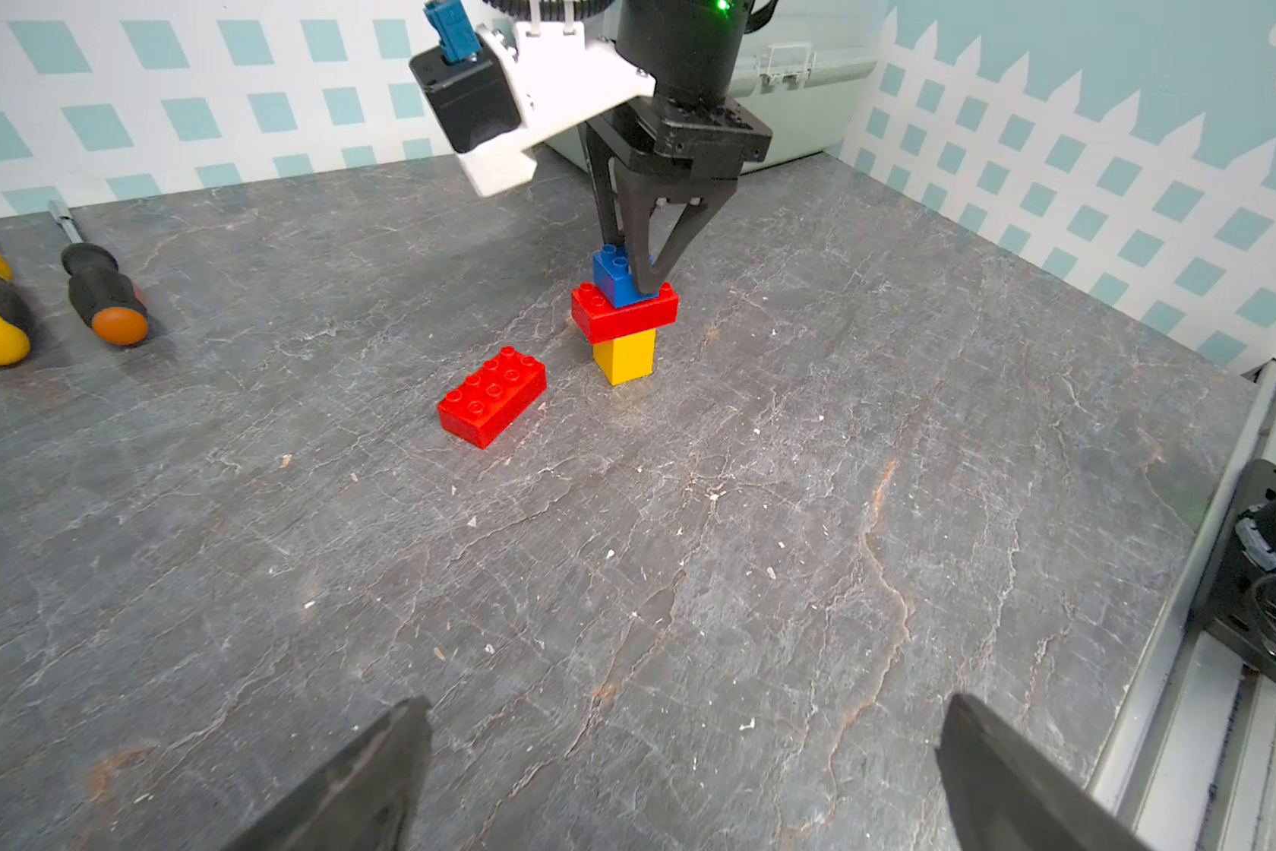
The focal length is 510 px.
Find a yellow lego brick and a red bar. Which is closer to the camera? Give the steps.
Yellow lego brick: pixel (624, 355), depth ≈ 34.4 cm
Red bar: pixel (492, 397), depth ≈ 30.6 cm
Depths: 30.6 < 34.4
Closer: red bar
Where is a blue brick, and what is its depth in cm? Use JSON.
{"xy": [614, 279], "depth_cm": 30.4}
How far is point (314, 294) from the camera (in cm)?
38.1
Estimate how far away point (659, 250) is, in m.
0.311
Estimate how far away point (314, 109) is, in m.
0.487
